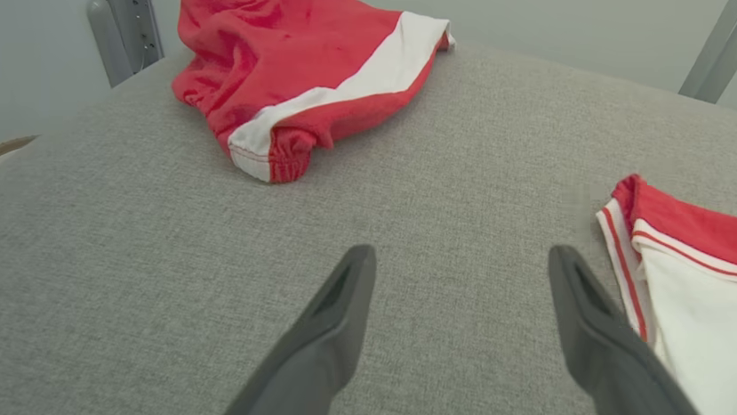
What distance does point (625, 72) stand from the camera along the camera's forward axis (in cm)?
69.5

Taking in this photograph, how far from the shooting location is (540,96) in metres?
0.35

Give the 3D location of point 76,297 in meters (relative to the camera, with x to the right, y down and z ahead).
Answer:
(-0.120, 0.037, 0.197)

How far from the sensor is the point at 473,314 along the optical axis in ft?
0.62

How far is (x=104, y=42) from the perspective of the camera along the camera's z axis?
2.498ft

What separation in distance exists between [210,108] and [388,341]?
158mm

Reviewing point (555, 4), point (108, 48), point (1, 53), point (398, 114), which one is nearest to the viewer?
point (398, 114)

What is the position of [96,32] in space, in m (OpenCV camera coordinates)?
(-0.412, -0.267, 0.748)

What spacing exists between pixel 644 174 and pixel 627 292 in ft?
0.38

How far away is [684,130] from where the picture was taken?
13.04 inches

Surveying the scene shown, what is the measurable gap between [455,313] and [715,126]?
0.34 m

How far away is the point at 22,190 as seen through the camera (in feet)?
0.82

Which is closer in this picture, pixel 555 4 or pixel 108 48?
pixel 555 4

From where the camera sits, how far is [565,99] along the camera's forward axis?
0.35 meters

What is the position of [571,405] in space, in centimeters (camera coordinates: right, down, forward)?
(8.3, 8.2, 16.3)

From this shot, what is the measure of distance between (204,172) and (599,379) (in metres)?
0.23

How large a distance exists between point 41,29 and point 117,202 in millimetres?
569

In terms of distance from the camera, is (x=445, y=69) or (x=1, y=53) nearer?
(x=445, y=69)

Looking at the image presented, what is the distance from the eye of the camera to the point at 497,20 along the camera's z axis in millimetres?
713

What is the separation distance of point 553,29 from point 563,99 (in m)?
0.42

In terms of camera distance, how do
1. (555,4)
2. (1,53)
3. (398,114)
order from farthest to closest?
1. (555,4)
2. (1,53)
3. (398,114)

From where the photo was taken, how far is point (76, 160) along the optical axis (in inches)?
10.47
